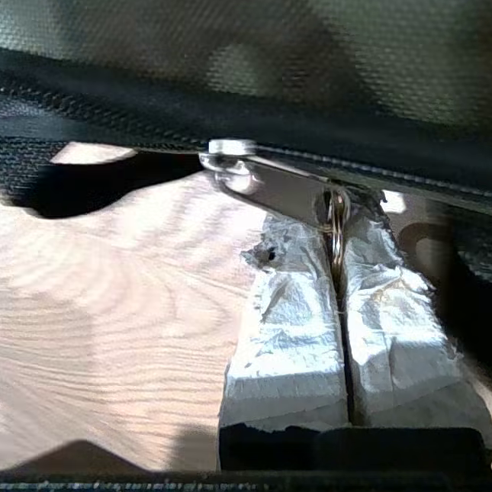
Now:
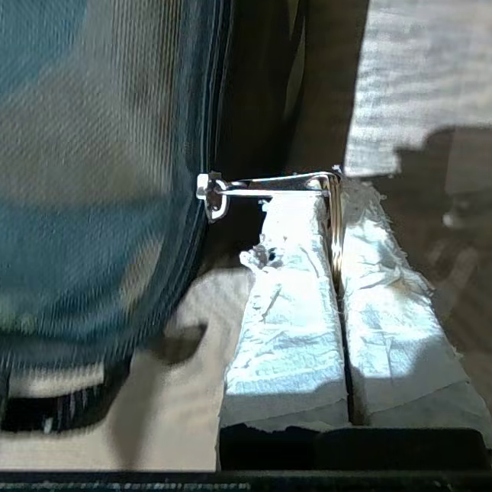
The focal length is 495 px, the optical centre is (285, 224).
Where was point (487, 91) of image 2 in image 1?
out of view
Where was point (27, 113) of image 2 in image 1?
out of view
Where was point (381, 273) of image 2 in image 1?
on the gripper
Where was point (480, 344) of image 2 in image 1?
out of view
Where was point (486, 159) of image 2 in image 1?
out of view
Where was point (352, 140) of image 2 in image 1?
out of view
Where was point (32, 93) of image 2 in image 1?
out of view
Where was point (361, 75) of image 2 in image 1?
out of view
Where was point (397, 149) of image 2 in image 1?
out of view
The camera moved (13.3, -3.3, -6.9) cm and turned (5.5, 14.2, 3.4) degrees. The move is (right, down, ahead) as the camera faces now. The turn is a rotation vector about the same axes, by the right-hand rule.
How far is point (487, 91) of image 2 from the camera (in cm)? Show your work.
In image 1: out of view, so can't triangulate
Depth by eye ≈ 26.6 cm
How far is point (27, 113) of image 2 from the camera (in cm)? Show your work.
In image 1: out of view, so can't triangulate
Depth by eye ≈ 12.0 cm
